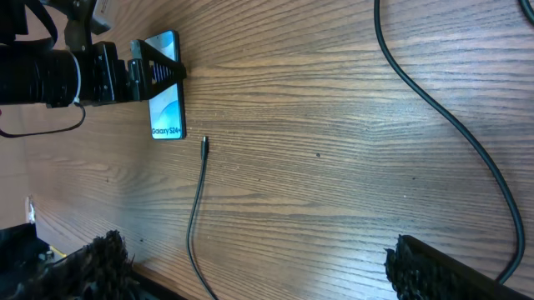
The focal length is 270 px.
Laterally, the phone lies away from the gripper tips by 5.9 in left.
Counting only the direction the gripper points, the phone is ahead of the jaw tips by 12.7 in.
